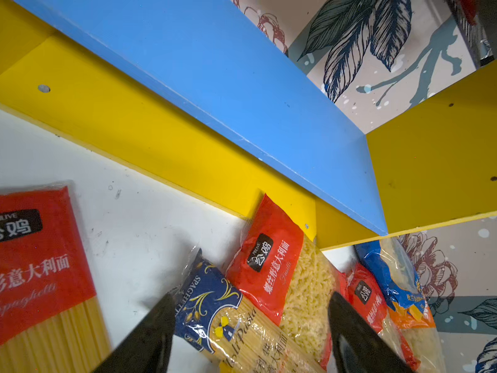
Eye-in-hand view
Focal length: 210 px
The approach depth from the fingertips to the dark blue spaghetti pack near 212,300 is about 8.8 centimetres.
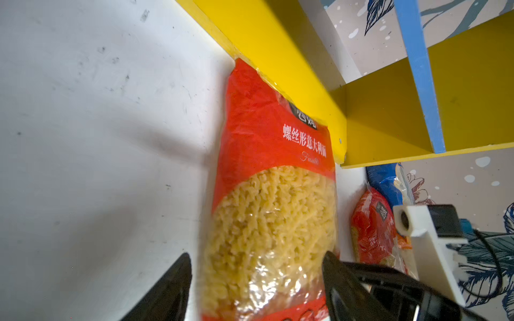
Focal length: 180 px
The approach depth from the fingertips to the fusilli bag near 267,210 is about 4.5 centimetres.
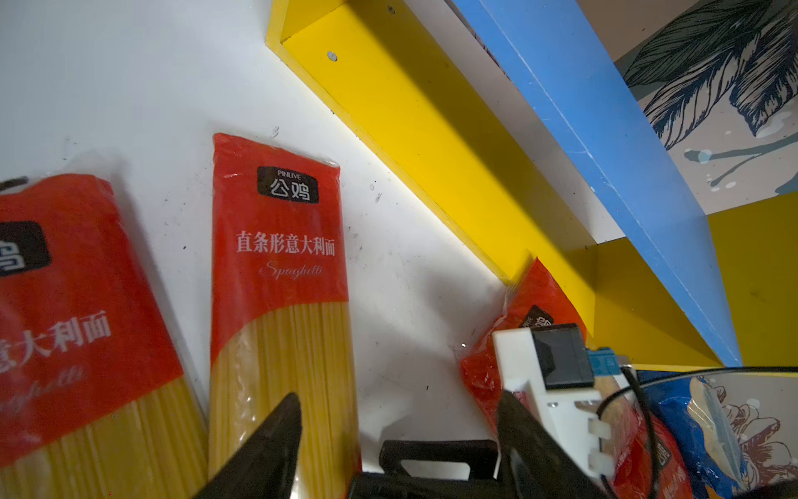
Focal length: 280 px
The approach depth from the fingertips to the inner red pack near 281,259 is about 8.8 centimetres.
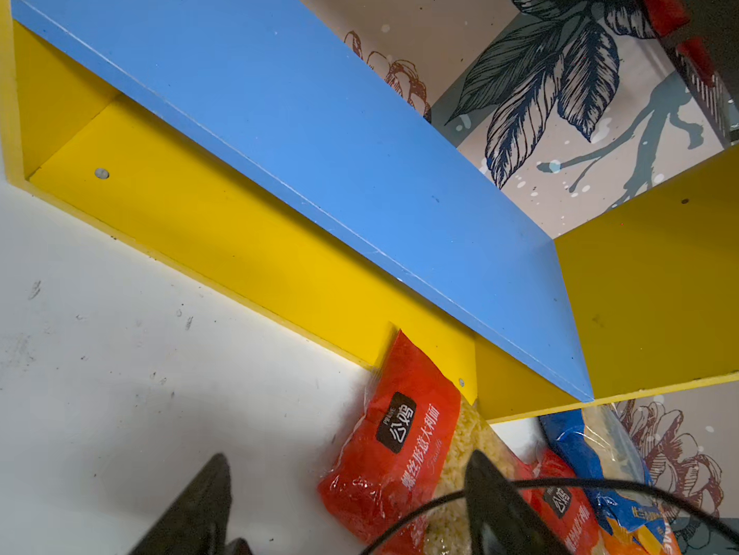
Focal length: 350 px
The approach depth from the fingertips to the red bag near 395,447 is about 14.4 centimetres.
